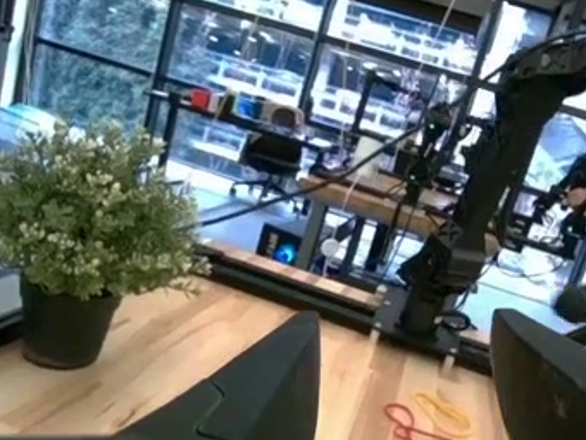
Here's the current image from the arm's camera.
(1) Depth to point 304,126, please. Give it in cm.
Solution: 408.9 centimeters
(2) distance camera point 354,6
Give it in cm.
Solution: 421.7 centimeters
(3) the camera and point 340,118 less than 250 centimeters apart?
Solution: no
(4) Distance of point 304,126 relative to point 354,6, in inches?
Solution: 40.0 inches
